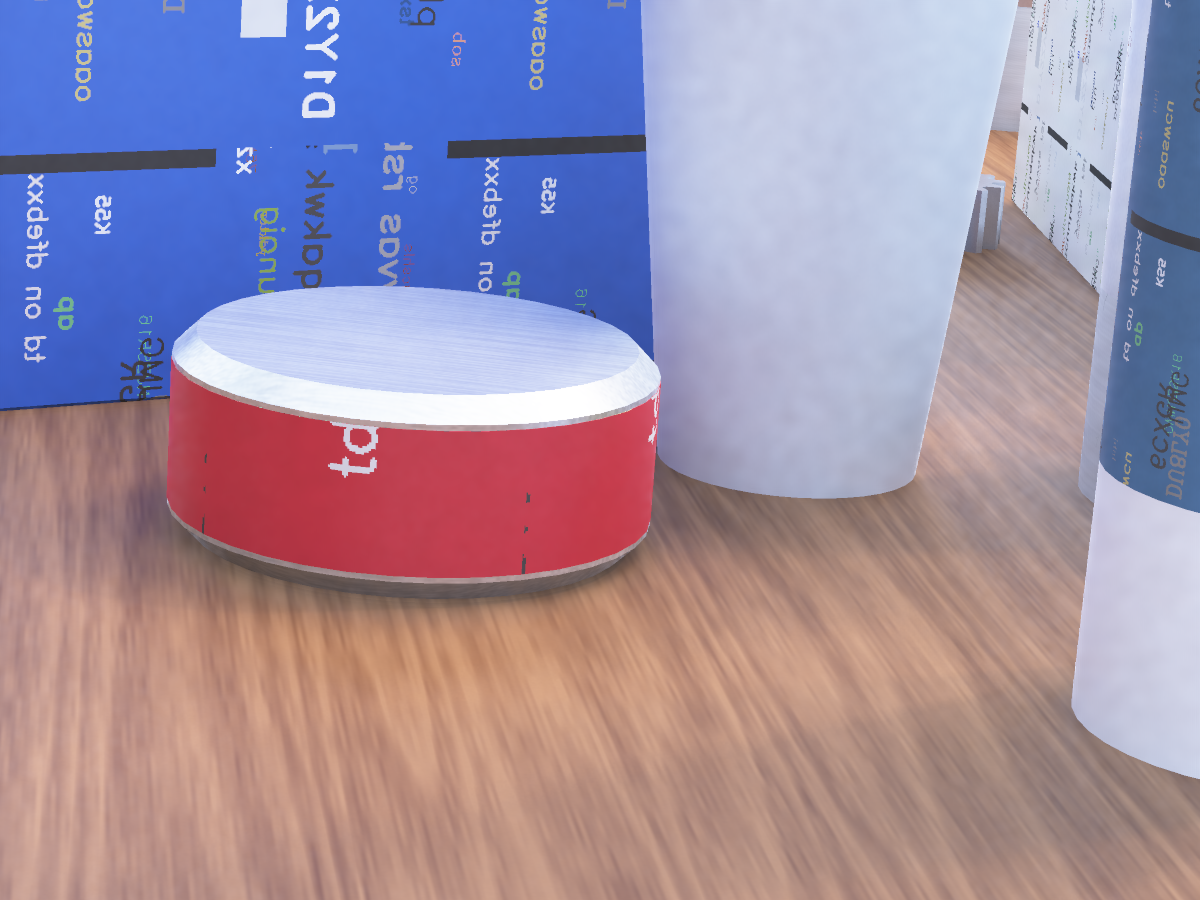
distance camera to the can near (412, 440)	51.2 cm
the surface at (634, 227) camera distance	67.7 cm
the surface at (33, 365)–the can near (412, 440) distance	13.2 cm
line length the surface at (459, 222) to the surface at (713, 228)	8.7 cm
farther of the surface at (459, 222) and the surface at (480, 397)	the surface at (459, 222)
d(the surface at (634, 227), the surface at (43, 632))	21.8 cm
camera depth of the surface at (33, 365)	61.6 cm
